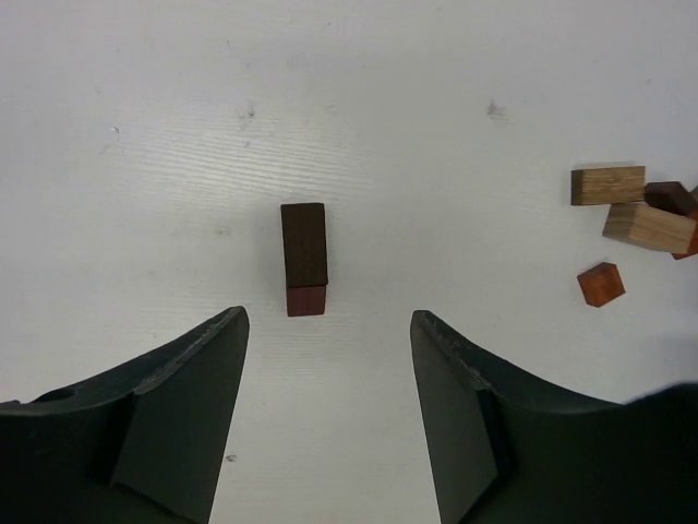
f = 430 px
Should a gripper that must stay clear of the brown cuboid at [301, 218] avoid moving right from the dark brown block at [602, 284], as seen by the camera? No.
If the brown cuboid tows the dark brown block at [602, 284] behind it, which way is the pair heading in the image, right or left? Left.
